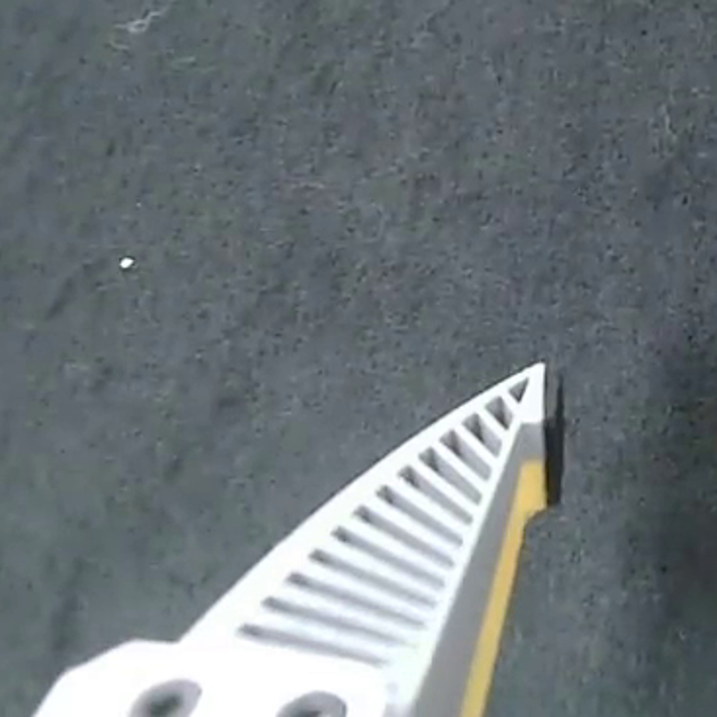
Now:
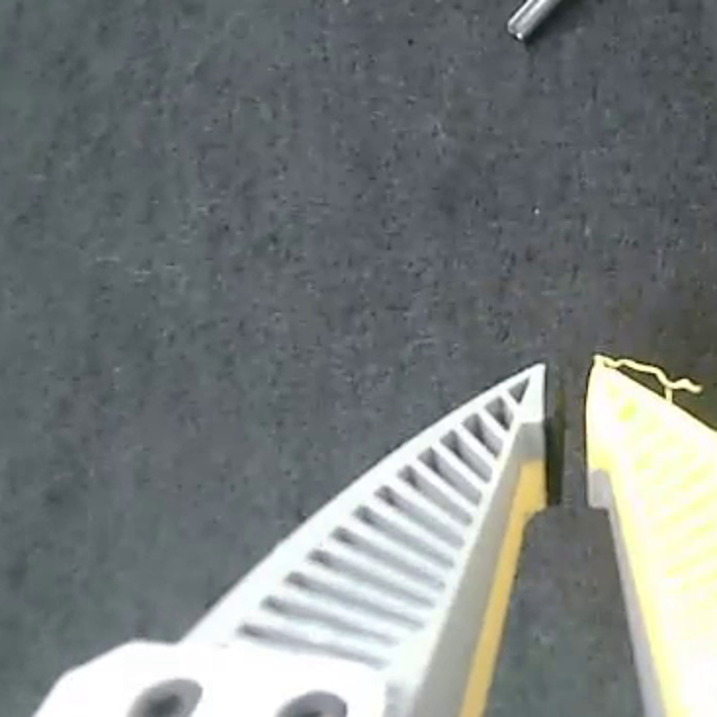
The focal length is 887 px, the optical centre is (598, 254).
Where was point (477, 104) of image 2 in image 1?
[701, 104]
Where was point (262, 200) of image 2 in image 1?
[472, 157]
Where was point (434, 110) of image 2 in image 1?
[658, 103]
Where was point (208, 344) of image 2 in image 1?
[396, 286]
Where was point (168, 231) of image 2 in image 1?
[376, 170]
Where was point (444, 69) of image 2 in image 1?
[674, 64]
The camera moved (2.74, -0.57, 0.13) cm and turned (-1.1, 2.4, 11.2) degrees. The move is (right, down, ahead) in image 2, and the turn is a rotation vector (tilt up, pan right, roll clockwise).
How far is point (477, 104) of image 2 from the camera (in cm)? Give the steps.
Same point in image 1: (701, 104)
Lens distortion: small
Without the rotation = (701, 104) rotated by (1.1, -2.4, -11.2) degrees = (631, 73)
Disparity in x = 631 − 477 = 154 px
Pixels from centre = 631 − 598 = 33 px
Depth = (focal length × move right − pixels from centre × move ahead) / disparity = (887 × 2.74 − 33 × 0.13) / 154 = (2430.38 − 4.29) / 154 = 2426.09 / 154 = 15.8 cm
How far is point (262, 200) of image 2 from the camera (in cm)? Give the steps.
Same point in image 1: (472, 157)
Lens distortion: small
Without the rotation = (472, 157) rotated by (1.1, -2.4, -11.2) degrees = (415, 169)
Disparity in x = 415 − 262 = 153 px
Pixels from centre = 415 − 598 = -183 px
Depth = (focal length × move right − pixels from centre × move ahead) / disparity = (887 × 2.74 − (-183) × 0.13) / 153 = (2430.38 − (-23.79)) / 153 = 2454.17 / 153 = 16.0 cm
